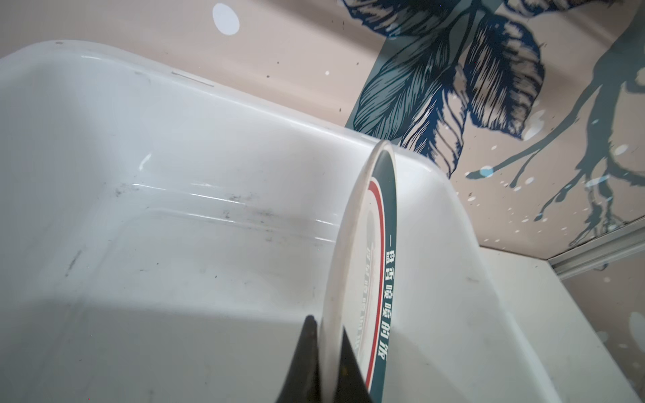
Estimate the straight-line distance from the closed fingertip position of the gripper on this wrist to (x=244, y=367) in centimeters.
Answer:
18.1

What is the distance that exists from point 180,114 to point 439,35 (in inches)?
10.88

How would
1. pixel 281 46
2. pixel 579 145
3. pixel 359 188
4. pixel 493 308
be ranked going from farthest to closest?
pixel 579 145, pixel 281 46, pixel 493 308, pixel 359 188

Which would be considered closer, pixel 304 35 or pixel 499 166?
pixel 304 35

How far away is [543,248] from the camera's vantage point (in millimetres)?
539

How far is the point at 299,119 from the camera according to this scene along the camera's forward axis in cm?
25.1

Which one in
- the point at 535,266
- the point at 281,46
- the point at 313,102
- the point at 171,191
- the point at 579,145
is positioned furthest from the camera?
the point at 535,266

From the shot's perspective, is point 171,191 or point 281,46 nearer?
point 281,46

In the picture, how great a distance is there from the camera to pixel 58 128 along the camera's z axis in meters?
0.192

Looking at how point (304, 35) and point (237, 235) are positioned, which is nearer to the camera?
point (304, 35)

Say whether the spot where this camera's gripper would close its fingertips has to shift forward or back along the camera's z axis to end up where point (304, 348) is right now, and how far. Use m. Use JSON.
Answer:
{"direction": "back", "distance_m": 0.020}

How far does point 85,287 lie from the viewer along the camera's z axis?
215 millimetres

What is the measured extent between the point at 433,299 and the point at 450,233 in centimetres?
7.3

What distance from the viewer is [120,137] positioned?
0.801 ft

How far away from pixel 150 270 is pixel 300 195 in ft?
0.620

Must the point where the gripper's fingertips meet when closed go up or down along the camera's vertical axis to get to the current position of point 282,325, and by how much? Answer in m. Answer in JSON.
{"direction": "down", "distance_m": 0.084}

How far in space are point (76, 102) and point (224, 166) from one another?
0.440 ft

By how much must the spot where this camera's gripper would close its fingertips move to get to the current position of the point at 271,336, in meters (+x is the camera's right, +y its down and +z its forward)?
(-0.053, 0.090, 0.150)

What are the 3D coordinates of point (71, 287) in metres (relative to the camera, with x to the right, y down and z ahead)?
(-0.233, 0.080, 0.211)

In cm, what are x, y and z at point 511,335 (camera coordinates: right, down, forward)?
(15.6, 10.7, 18.6)

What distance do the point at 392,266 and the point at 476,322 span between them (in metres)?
0.100

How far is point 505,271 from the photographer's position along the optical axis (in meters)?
0.466

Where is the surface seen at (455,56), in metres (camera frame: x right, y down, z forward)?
(0.146, -0.142, 0.245)

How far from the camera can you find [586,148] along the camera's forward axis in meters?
0.337

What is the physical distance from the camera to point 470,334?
0.702 ft

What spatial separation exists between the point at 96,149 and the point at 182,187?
8.8 centimetres

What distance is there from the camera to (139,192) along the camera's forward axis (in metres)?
0.282
